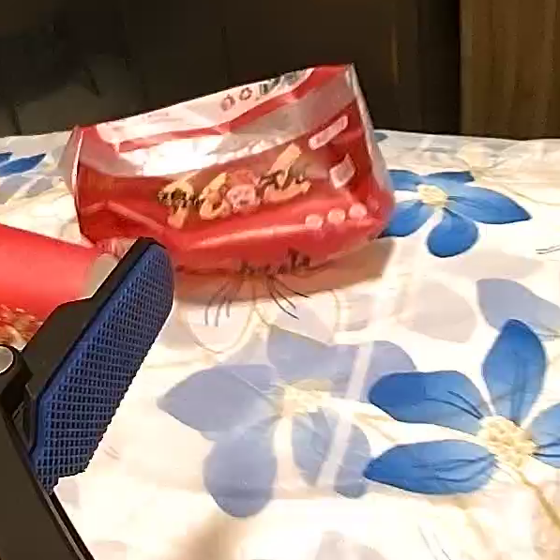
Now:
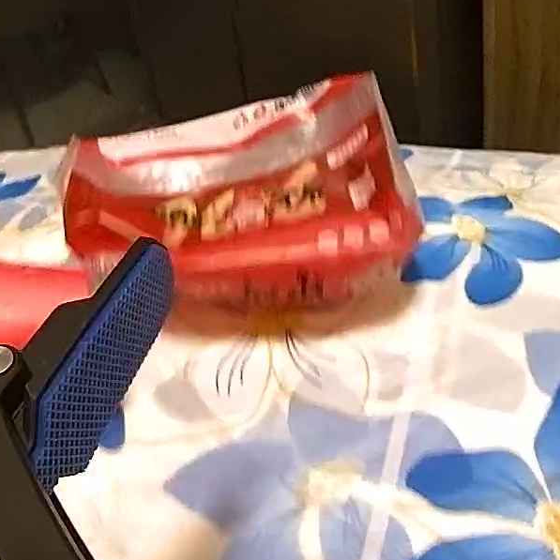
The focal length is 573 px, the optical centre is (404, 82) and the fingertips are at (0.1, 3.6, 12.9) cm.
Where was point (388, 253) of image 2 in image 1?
[366, 228]
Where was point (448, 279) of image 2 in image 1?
[412, 236]
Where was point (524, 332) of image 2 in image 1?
[477, 279]
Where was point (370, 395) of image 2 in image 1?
[339, 327]
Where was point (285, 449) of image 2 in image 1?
[264, 370]
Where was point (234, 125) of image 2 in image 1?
[222, 106]
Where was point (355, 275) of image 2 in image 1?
[337, 248]
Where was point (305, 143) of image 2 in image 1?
[289, 126]
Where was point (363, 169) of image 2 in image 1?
[344, 156]
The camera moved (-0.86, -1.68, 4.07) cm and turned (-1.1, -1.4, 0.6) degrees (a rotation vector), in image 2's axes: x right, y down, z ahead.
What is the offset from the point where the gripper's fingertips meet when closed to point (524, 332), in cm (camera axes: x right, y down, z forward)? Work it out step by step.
Same point in image 1: (477, 279)
Lens distortion: too large to triangulate
Depth by eye ≈ 22.5 cm
Right of the camera ≈ 5.2 cm
Down from the camera ≈ 10.7 cm
Offset = (right, down, depth) − fingertips = (5.2, 10.7, 22.5) − (0.1, 3.6, 12.9) = (5.1, 7.1, 9.6) cm
Between the fingers? no
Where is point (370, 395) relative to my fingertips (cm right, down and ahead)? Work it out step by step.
Same point in image 1: (339, 327)
Lens distortion: too large to triangulate
Depth by eye ≈ 19.7 cm
Right of the camera ≈ -1.3 cm
Down from the camera ≈ 12.1 cm
Offset = (right, down, depth) − fingertips = (-1.3, 12.1, 19.7) − (0.1, 3.6, 12.9) = (-1.4, 8.5, 6.8) cm
Between the fingers? no
